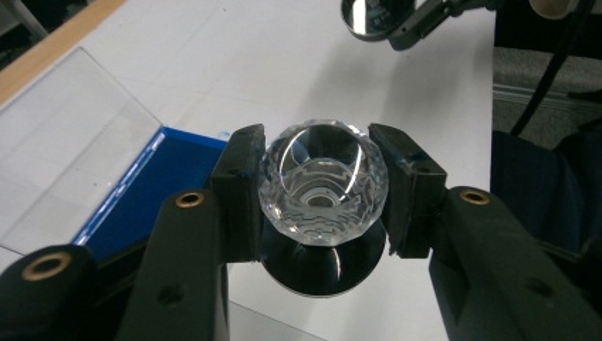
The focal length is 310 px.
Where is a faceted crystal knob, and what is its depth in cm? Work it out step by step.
Position in the image: (323, 168)
Opposite edges: (323, 121), (323, 245)
Span in the image = 245 - 121 = 124 px
True span ~ 4.0 cm
Distance = focal length * true span / span in the image = 310 * 4.0 / 124 = 10.0 cm
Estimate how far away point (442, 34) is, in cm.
34.4
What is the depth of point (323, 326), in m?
0.191
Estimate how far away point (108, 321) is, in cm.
6.3
